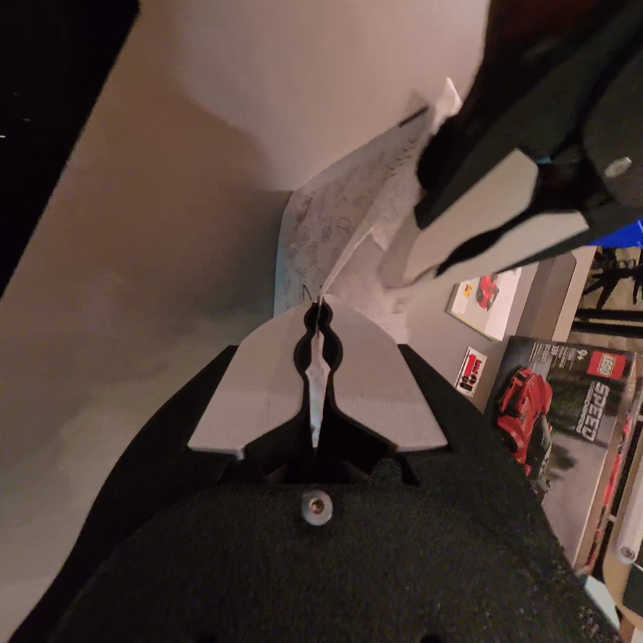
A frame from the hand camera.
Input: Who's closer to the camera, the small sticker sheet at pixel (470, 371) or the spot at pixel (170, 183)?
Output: the spot at pixel (170, 183)
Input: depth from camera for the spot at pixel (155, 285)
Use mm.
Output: 197 millimetres
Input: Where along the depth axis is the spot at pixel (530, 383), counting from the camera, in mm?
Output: 394 millimetres
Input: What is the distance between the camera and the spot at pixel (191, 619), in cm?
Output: 3.8 centimetres
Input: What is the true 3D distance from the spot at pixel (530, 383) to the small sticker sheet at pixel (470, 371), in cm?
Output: 8.5 centimetres
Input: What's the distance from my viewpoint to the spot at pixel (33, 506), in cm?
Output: 17.9 centimetres
